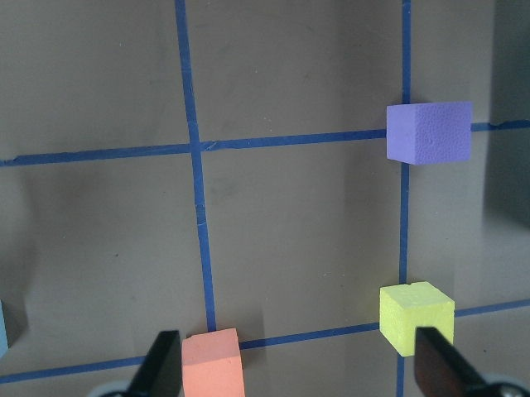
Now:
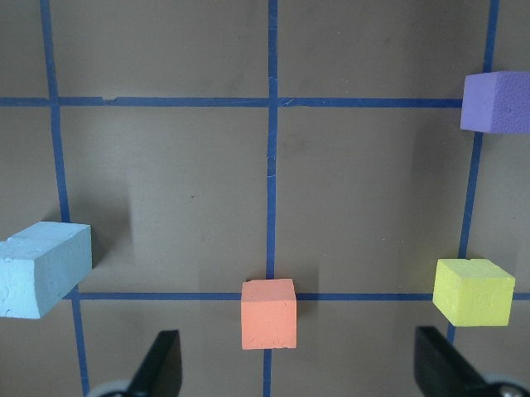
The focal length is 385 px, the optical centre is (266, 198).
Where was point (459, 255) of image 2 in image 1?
[400, 281]
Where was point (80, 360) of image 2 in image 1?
out of view
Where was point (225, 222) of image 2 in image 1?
[157, 278]
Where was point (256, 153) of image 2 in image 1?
[182, 202]
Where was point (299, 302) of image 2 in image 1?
[245, 352]
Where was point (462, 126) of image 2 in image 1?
[389, 156]
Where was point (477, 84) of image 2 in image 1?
[398, 116]
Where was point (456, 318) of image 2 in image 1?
[403, 348]
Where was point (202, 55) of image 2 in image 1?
[111, 103]
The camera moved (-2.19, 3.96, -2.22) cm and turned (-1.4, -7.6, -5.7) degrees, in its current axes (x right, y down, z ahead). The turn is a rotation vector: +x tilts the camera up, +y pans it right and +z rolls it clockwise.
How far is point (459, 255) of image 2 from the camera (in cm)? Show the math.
Same point in image 1: (400, 281)
Lens distortion: small
Corrected for the turn = (400, 281) rotated by (1.4, 7.6, 5.7) degrees = (450, 292)
Parallax in y = 292 - 255 = 37 px
Pixels from centre = 292 - 198 = 94 px
Depth = (focal length * move down - pixels from centre * move ahead) / parallax = (385 * 3.96 - 94 * (-2.22)) / 37 = (1524.6 - (-208.68)) / 37 = 1733.28 / 37 = 46.8 cm
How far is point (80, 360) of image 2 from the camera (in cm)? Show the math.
Same point in image 1: out of view, so can't triangulate
Depth by eye ~ 50.7 cm
